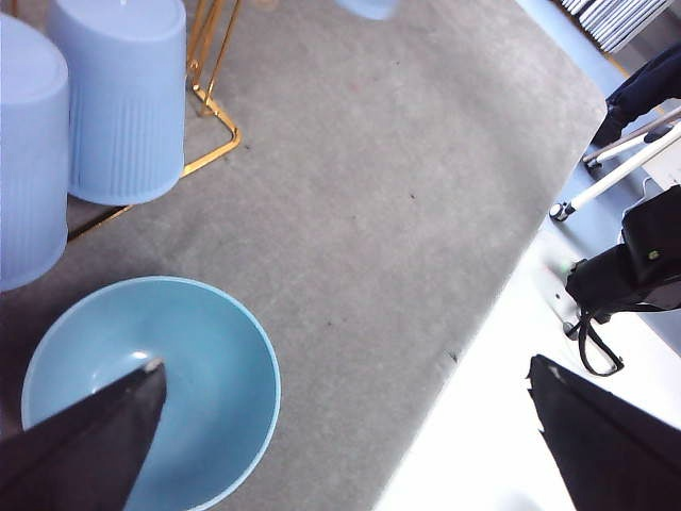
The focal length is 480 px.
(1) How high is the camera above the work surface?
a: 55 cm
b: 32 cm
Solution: b
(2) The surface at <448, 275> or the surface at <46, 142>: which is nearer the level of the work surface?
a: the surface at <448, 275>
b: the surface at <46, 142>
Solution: a
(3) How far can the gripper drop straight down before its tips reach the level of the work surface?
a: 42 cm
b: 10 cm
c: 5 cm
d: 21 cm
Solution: d
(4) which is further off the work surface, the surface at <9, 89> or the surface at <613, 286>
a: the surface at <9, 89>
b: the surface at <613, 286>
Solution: a
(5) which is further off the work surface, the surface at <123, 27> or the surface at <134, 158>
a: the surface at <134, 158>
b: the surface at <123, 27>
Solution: b
